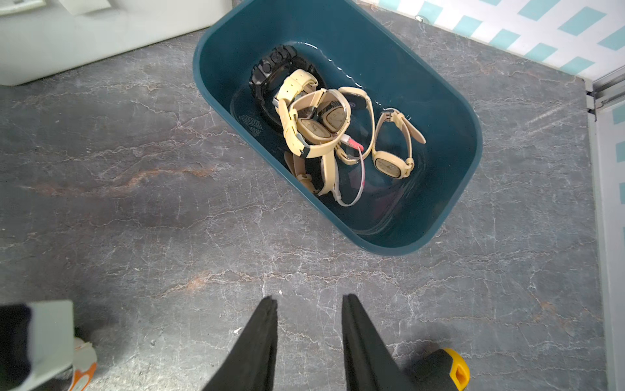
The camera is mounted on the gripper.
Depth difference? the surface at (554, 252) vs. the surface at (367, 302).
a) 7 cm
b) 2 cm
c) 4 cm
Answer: c) 4 cm
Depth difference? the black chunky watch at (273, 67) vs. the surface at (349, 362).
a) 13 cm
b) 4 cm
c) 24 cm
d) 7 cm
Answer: a) 13 cm
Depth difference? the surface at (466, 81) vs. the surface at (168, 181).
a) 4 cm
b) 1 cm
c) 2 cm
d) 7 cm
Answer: d) 7 cm
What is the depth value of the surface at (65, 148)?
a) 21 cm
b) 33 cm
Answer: a) 21 cm
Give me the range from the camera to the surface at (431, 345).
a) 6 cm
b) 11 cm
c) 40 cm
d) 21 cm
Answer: d) 21 cm
